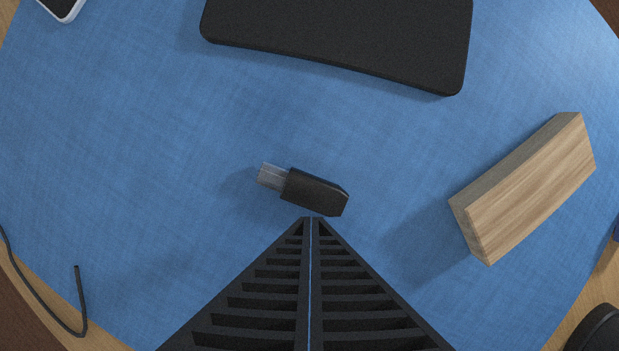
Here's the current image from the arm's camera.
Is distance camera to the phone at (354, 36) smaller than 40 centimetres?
yes
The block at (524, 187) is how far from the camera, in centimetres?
15.0 centimetres
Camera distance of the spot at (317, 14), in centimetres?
15.0 centimetres
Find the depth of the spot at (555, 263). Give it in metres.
0.185 metres
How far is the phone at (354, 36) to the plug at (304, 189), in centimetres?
8.7 centimetres
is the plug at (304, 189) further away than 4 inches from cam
yes
